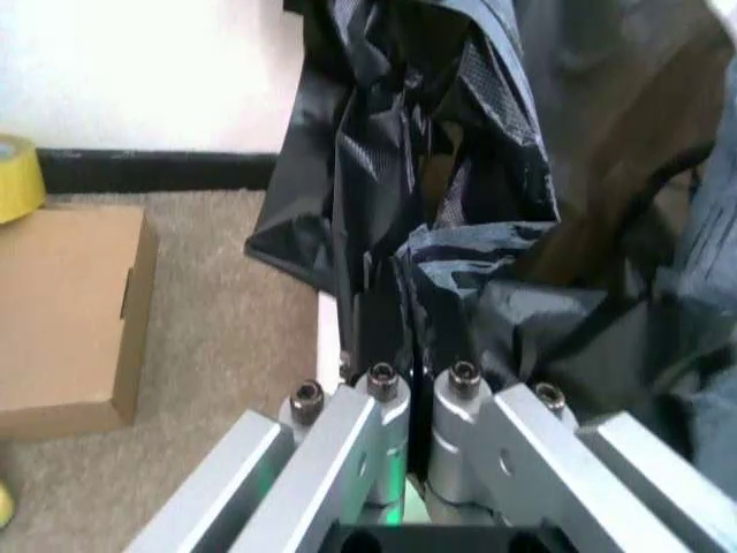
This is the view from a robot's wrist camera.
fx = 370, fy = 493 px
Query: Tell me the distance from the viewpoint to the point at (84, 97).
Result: It's about 43.1 centimetres away.
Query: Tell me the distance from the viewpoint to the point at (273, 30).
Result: It's about 43.4 centimetres away.
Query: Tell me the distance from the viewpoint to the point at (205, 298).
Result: It's about 47.0 centimetres away.
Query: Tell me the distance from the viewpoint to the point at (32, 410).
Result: It's about 32.5 centimetres away.
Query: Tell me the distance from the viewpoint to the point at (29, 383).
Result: It's about 33.0 centimetres away.
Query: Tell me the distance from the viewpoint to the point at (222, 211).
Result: It's about 53.3 centimetres away.
